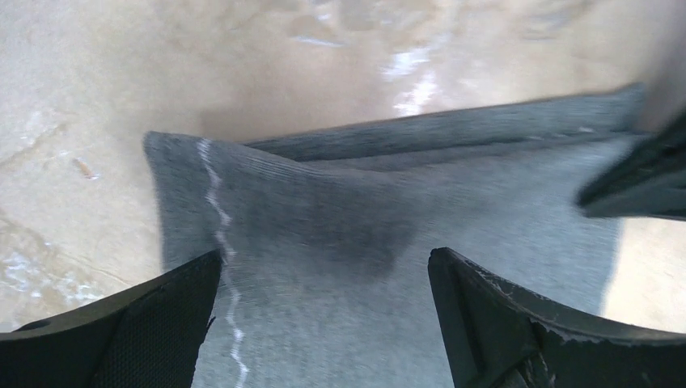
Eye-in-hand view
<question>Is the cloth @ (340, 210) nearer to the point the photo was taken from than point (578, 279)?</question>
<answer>yes</answer>
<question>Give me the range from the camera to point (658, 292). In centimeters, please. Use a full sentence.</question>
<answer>Relative to the camera, point (658, 292) sits at a depth of 25.6 centimeters.</answer>
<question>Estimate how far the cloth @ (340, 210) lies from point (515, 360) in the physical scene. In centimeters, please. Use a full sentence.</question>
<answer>Measured point to point, point (515, 360) and the cloth @ (340, 210) are 9.5 centimeters apart.</answer>
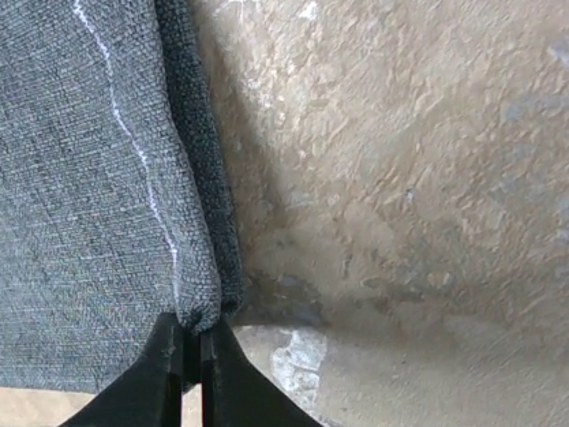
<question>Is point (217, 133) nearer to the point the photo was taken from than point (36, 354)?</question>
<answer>yes</answer>
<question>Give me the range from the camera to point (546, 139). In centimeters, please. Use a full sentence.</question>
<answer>Relative to the camera, point (546, 139) sits at a depth of 11.3 centimeters.</answer>
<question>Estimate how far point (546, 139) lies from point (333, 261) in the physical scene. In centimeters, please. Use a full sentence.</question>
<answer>Measured point to point, point (333, 261) and point (546, 139) are 4.8 centimeters apart.</answer>
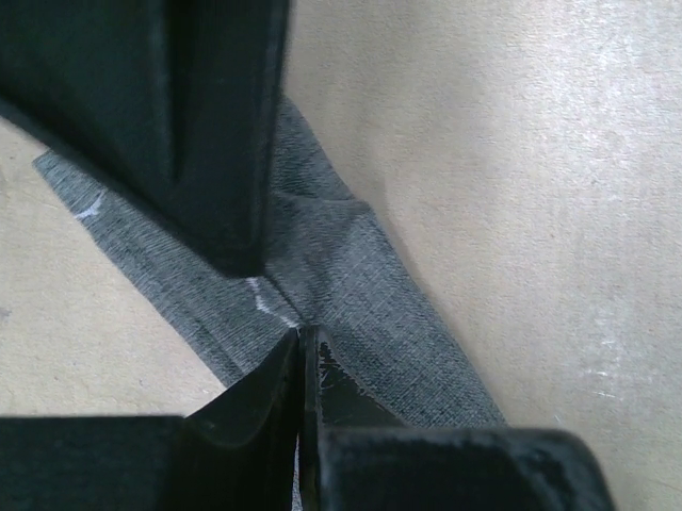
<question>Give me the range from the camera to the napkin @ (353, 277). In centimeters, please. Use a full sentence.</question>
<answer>Relative to the camera, the napkin @ (353, 277) sits at a depth of 14.6 centimeters.</answer>
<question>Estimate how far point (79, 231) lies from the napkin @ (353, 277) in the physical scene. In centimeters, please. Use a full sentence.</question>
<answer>Measured point to point, the napkin @ (353, 277) and point (79, 231) are 12.1 centimeters apart.</answer>
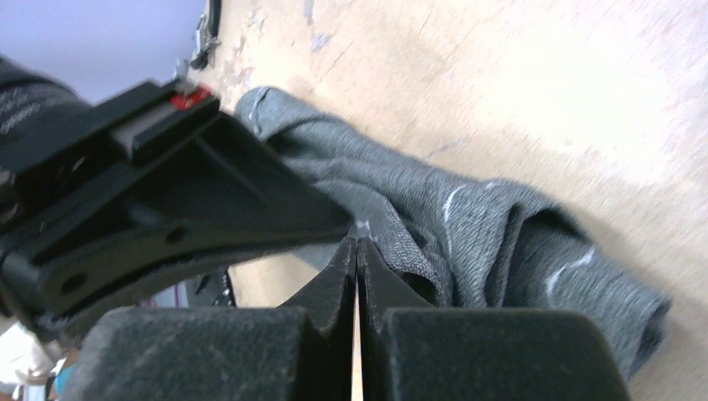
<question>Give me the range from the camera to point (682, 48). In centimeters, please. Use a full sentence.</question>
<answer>Relative to the camera, point (682, 48) sits at a depth of 10.4 centimeters.</answer>
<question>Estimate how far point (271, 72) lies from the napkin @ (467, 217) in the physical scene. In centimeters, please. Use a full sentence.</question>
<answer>Measured point to point, the napkin @ (467, 217) and point (271, 72) are 25.8 centimeters apart.</answer>
